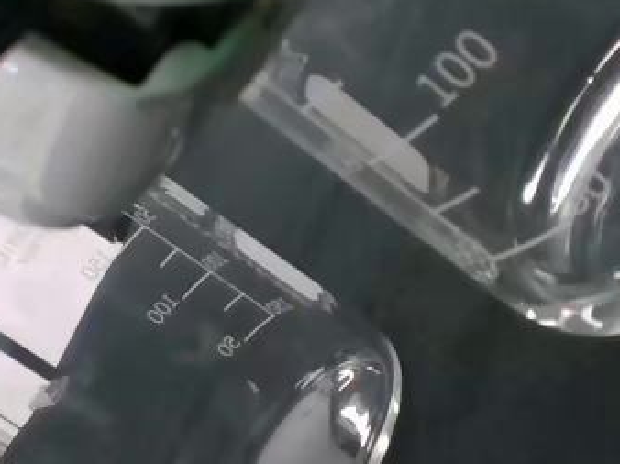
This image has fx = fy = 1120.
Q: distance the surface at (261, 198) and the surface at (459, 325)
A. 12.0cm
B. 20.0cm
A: B
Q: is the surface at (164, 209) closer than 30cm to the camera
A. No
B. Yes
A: B
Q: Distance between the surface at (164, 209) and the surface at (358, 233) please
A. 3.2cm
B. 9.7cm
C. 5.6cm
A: B
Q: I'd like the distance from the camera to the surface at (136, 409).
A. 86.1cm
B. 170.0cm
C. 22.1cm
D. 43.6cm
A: C
